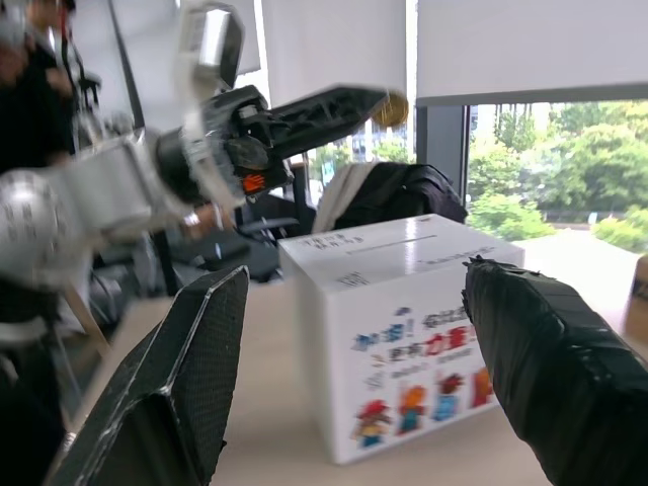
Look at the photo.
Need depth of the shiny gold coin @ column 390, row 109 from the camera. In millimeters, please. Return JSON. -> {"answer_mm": 247}
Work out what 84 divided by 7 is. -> 12
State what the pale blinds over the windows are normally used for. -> blocking sunlight and giving privacy
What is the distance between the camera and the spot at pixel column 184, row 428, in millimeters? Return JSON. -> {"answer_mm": 63}
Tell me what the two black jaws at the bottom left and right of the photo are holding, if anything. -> They are open and don't appear to be holding anything.
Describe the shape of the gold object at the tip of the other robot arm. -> round and flat, like a disc
